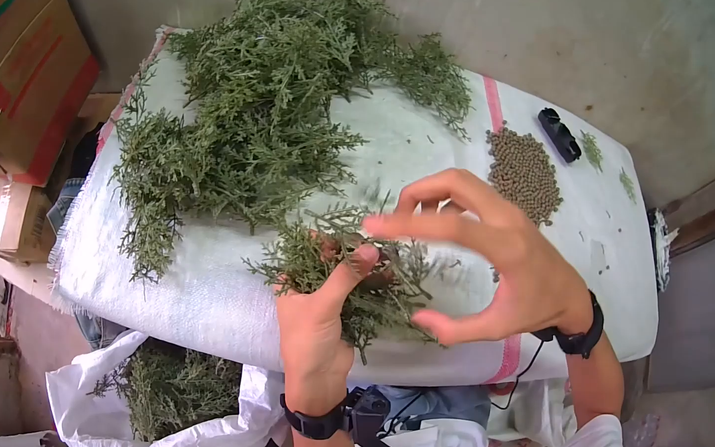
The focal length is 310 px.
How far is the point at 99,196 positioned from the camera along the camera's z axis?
30.2cm

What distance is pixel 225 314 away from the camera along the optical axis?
289mm

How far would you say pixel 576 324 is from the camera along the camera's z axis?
18.8 centimetres

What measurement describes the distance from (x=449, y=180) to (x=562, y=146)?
0.437 metres

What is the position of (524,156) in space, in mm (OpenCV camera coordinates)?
(277, -111, 443)

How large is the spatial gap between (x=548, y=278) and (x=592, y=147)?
53.3 cm

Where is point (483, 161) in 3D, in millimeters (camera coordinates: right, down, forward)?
(188, -92, 421)

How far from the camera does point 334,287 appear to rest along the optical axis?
21.9 centimetres

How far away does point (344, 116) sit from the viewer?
16.35 inches

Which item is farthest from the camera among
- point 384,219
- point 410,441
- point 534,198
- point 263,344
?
point 534,198

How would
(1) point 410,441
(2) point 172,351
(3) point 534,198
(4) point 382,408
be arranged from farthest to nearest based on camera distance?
(2) point 172,351 → (3) point 534,198 → (1) point 410,441 → (4) point 382,408

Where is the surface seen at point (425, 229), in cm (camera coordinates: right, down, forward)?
(3.7, 0.3, 16.4)

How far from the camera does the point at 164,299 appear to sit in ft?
0.924

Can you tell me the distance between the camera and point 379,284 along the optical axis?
0.242m

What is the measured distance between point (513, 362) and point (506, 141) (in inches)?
13.26

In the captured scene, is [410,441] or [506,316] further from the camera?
[410,441]

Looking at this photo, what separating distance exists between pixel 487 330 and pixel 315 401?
15.2 cm

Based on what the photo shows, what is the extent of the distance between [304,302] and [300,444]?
0.572ft

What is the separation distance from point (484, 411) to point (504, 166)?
1.368 ft

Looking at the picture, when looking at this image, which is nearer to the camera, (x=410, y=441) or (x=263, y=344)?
(x=263, y=344)

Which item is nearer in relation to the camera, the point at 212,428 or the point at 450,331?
the point at 450,331

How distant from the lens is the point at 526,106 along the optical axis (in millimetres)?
499

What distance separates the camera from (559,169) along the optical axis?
1.499 ft
